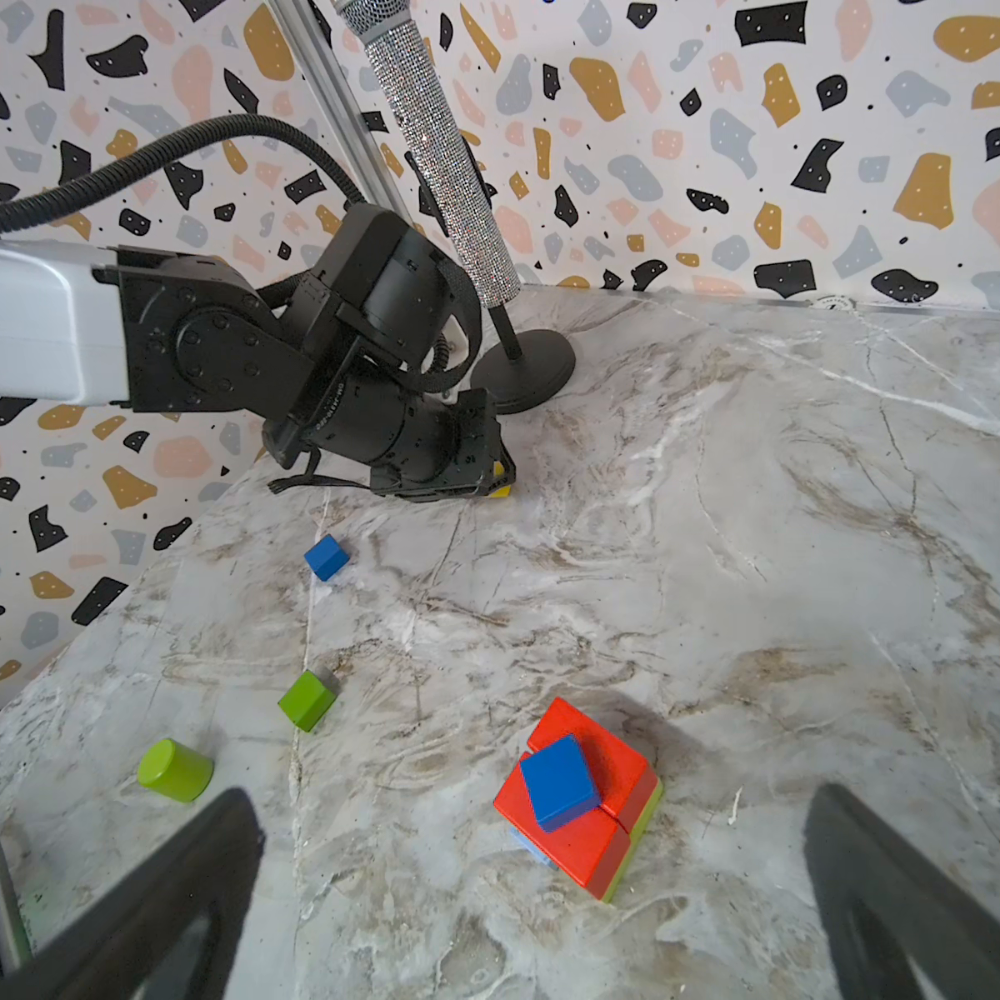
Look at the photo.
If detections are sorted by top-left-origin y in ascending order, which comes first, the blue block at x=565, y=797 or the blue cube at x=326, y=557?
the blue cube

To widen the gap between the blue block at x=565, y=797 and the blue cube at x=326, y=557 by moving only the blue cube at x=326, y=557, should it be shoved left or right in the image?
left

Of the statements the blue block at x=565, y=797 is nearer or the blue cube at x=326, y=557 is nearer, regarding closeness to the lens, which one is an error?
the blue cube is nearer

Shove the blue block at x=565, y=797 toward the blue cube at x=326, y=557: does it go right or left in this picture?
left

